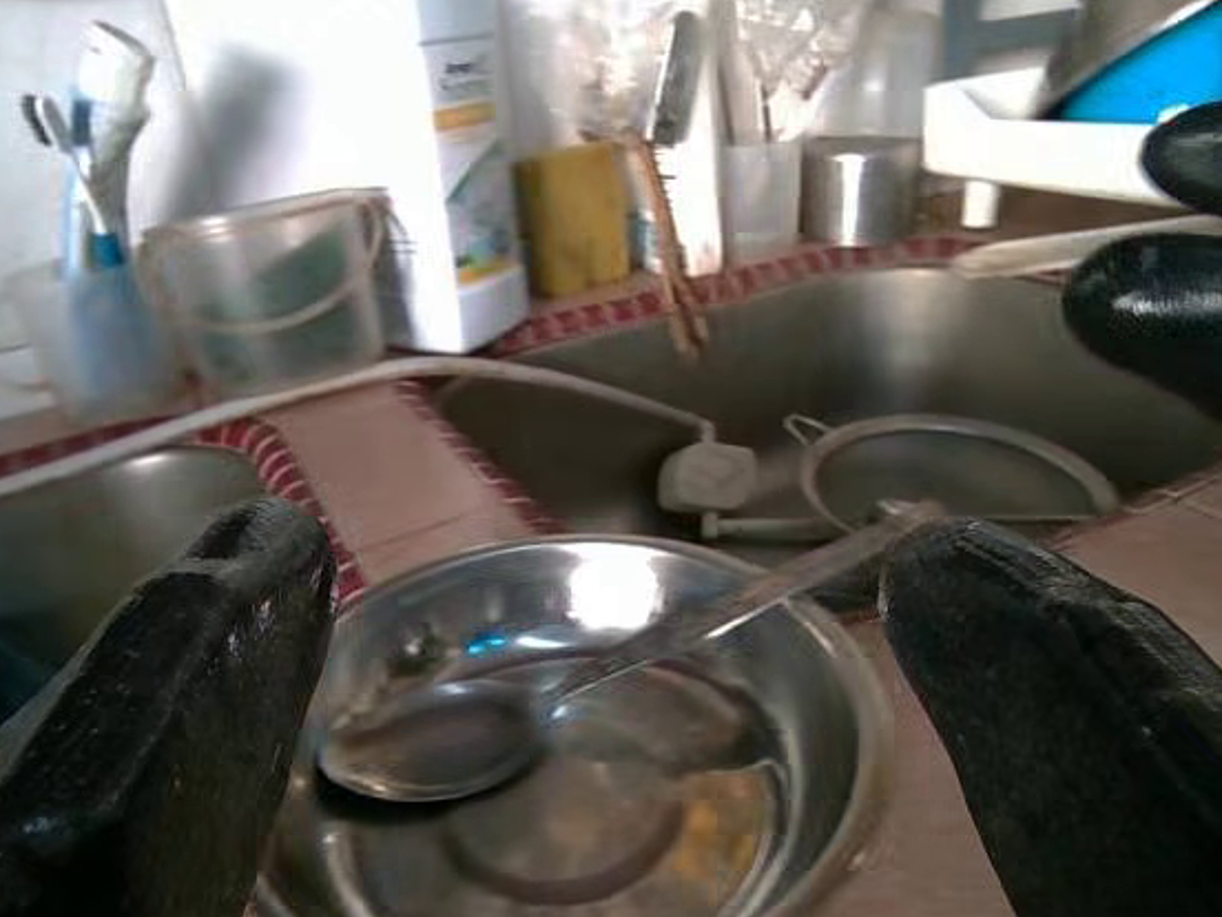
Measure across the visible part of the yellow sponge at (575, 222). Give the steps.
True span ≈ 9.1 cm
Edge pixels: (566, 148), (585, 289)
Span in the image = √((585 − 566)² + (289 − 148)²) = 142 px
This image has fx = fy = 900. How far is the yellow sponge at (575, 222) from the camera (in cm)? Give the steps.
Depth = focal length × true span / span in the image = 900 × 9.1 / 142 = 57.7 cm
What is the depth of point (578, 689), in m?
0.24
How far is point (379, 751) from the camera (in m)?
0.23
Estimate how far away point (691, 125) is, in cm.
56.3
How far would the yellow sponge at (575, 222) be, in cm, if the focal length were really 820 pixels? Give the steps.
Depth = focal length × true span / span in the image = 820 × 9.1 / 142 = 52.5 cm
